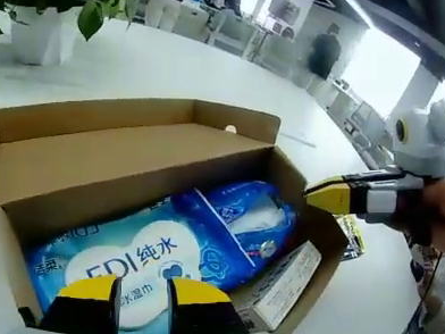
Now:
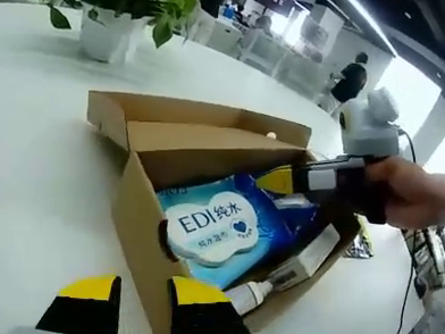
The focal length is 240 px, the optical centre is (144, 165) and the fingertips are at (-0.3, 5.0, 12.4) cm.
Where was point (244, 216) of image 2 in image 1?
[180, 255]
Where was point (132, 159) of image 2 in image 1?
out of view
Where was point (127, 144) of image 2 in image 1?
out of view
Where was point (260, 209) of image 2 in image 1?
[209, 239]
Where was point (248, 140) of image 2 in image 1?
[191, 146]
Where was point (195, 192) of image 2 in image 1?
[113, 229]
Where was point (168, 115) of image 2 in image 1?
[83, 122]
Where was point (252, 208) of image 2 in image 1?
[196, 240]
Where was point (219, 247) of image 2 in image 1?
[139, 306]
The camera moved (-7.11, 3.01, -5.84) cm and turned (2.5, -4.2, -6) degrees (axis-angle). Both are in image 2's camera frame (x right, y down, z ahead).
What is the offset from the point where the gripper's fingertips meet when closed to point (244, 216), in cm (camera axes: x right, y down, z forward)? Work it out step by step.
Match in image 1: (180, 255)
Lens distortion: significant, but it mostly cancels in the depth
Corrected for the turn = (180, 255) rotated by (-2.5, 4.2, 6) degrees = (188, 273)
Shift in y = 273 − 216 = 57 px
Pixels from centre = 273 − 165 = 108 px
Depth = (focal length × move down − pixels from centre × move ahead) / shift = (240 × 3.01 − 108 × (-5.84)) / 57 = (722.4 − (-630.72)) / 57 = 1353.12 / 57 = 23.7 cm
Right of the camera ≈ 10.7 cm
Down from the camera ≈ 5.4 cm
Offset = (right, down, depth) − fingertips = (10.7, 5.4, 23.7) − (-0.3, 5.0, 12.4) = (11.0, 0.4, 11.3) cm
Would the fingertips close on that exact spot? no
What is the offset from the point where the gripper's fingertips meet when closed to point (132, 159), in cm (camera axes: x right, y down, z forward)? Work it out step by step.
Match in image 1: out of view, so can't triangulate
Depth by eye ≈ 19.0 cm
Right of the camera = (x − centre x) × depth / focal length = (132 − 144) × 19.0 / 240 = -0.9 cm
Down from the camera = (y − centre y) × depth / focal length = (159 − 165) × 19.0 / 240 = -0.5 cm
Offset = (right, down, depth) − fingertips = (-0.9, -0.5, 19.0) − (-0.3, 5.0, 12.4) = (-0.6, -5.5, 6.6) cm
Would the fingertips close on that exact spot? no
